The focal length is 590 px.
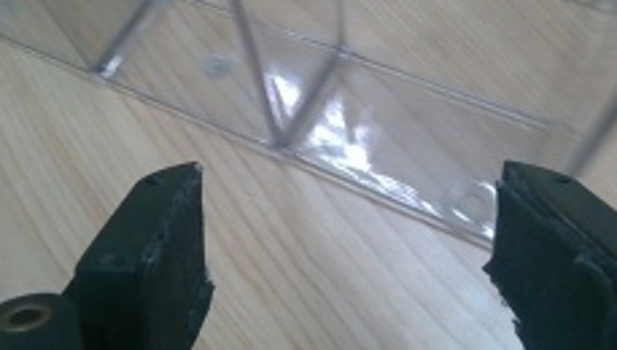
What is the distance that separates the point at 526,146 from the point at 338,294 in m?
0.077

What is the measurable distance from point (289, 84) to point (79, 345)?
156 mm

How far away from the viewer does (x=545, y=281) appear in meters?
0.083

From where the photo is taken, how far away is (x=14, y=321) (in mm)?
66

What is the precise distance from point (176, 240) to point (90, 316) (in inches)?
0.65

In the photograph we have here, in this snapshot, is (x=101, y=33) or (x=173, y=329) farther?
(x=101, y=33)

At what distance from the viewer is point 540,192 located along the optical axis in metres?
0.087

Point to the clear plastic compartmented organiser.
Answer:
(338, 22)

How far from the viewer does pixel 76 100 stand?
8.52 inches

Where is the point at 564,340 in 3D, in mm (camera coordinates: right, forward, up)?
(34, 79, -22)

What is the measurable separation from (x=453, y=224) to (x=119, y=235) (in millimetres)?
126

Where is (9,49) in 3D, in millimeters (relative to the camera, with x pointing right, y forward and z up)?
(-119, 231, 50)

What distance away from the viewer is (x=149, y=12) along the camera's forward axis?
9.07 inches

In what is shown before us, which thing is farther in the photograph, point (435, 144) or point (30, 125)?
point (30, 125)

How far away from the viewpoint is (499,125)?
7.62 inches

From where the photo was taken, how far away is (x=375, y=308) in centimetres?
17.3

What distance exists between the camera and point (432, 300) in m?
0.172

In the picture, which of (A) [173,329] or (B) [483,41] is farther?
(B) [483,41]
